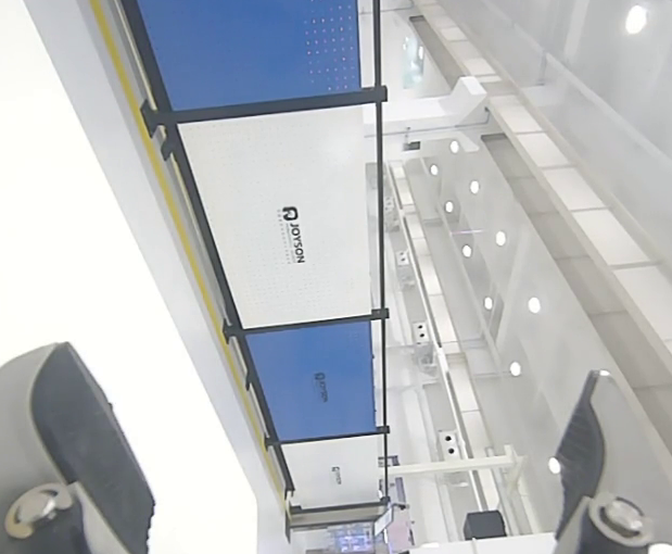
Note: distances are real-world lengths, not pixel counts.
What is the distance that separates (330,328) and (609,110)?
12.204 ft

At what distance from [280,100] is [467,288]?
4605mm

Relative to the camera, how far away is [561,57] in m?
4.978

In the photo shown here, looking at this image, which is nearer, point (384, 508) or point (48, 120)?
point (48, 120)

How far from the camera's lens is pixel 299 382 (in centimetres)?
247.8

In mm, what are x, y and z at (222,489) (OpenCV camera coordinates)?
(-176, 334, 713)

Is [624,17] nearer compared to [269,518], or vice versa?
[269,518]

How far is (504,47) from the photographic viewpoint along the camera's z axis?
5.656 meters

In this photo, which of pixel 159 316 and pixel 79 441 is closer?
pixel 79 441

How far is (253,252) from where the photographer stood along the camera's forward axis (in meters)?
2.078

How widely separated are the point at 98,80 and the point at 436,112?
3.529m

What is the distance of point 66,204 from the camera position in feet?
1.215

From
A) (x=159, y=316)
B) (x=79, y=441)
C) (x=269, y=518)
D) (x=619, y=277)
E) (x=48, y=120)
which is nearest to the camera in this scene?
(x=79, y=441)

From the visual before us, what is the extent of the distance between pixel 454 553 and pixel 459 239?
3669 millimetres

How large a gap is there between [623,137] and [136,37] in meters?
4.208

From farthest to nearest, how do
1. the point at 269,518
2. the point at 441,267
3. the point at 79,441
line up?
the point at 441,267 → the point at 269,518 → the point at 79,441

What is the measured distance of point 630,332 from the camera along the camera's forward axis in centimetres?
425.8

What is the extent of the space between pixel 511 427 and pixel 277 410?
333.4 centimetres

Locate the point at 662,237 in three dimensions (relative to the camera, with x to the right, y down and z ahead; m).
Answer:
(2.764, -0.294, 4.166)

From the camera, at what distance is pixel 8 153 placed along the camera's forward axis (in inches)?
12.11

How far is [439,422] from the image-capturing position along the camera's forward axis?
4.968m

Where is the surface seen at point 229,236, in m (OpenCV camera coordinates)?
(-0.443, -0.148, 2.037)

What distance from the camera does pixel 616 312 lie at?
441.1 centimetres
